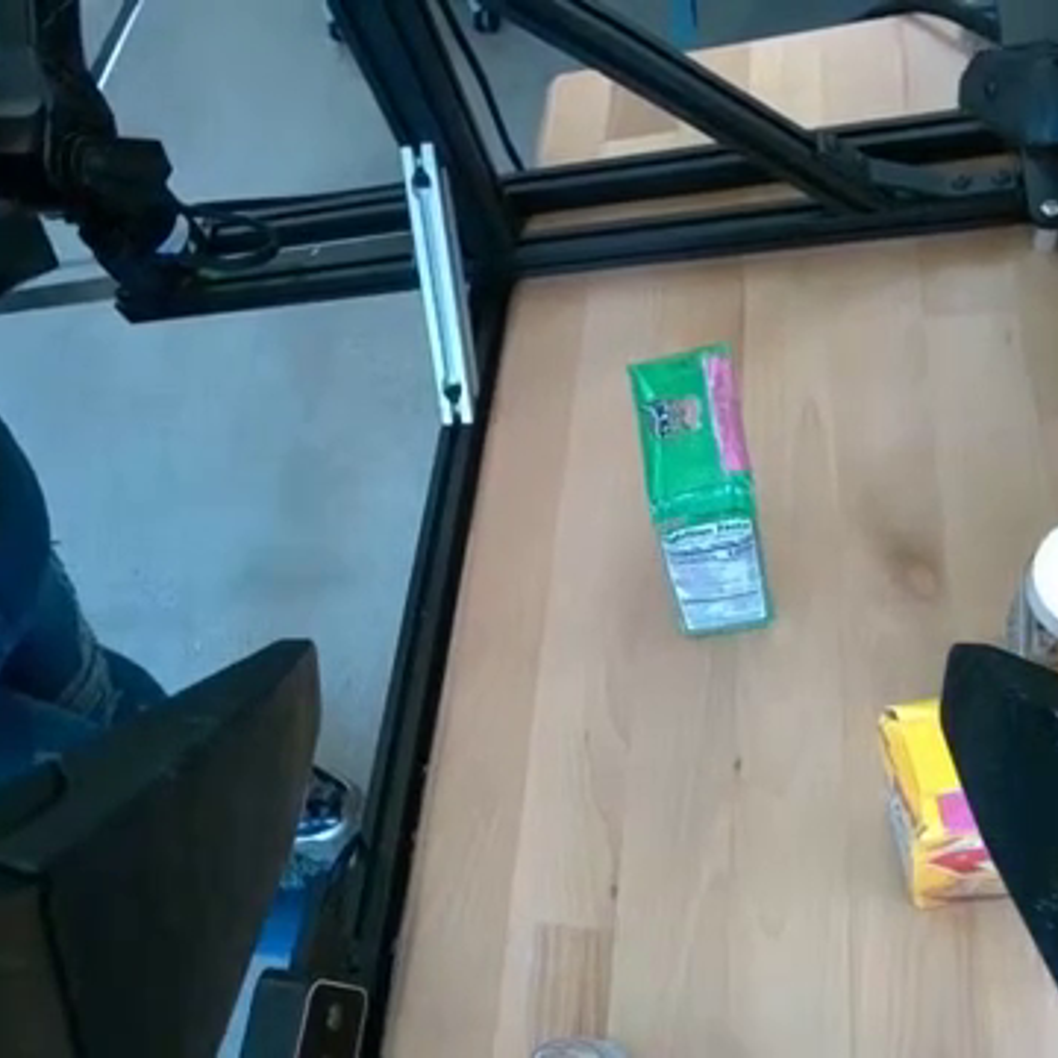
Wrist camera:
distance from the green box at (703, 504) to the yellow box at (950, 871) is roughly 15 cm
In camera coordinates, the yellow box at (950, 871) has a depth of 32 cm.
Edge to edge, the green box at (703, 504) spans 4 cm.
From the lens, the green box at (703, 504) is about 35 cm away.
